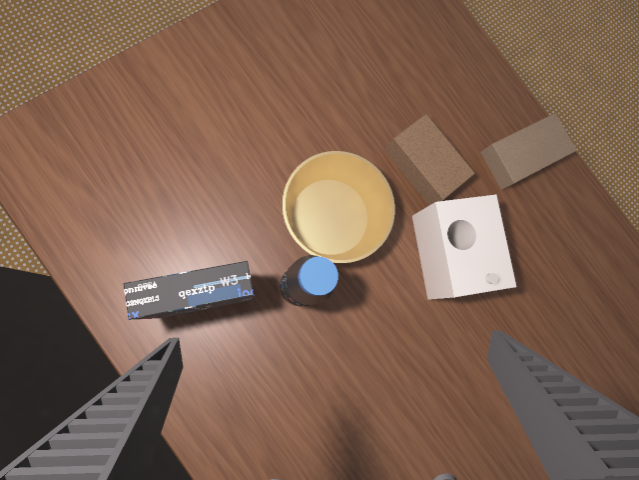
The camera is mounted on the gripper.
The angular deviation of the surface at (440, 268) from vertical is 0°.
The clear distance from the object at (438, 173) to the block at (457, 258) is 7 mm.
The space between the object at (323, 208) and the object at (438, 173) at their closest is 48 mm.
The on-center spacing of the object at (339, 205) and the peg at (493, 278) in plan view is 163 mm.
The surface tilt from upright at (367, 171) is 13°.
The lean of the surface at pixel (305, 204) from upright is 90°.
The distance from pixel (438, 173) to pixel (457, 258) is 100 mm.
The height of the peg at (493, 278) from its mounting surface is 6 mm.
